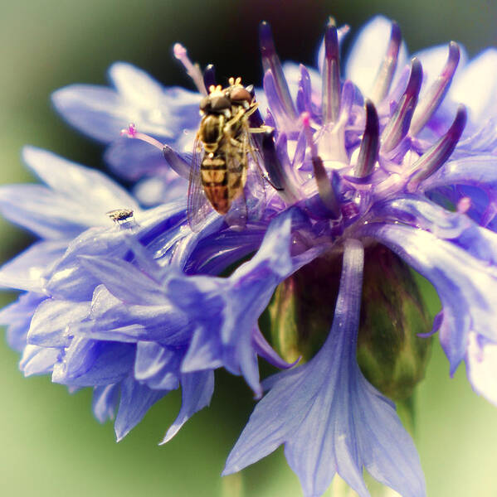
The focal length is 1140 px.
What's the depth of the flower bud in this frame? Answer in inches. 2.7
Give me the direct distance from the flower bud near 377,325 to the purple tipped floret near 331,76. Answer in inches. 0.7
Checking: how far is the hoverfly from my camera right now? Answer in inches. 2.6
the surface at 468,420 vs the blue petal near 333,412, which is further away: surface at 468,420
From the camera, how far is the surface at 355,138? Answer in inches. 2.9
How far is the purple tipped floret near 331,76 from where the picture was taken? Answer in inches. 2.9
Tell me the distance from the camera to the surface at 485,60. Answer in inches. 3.2
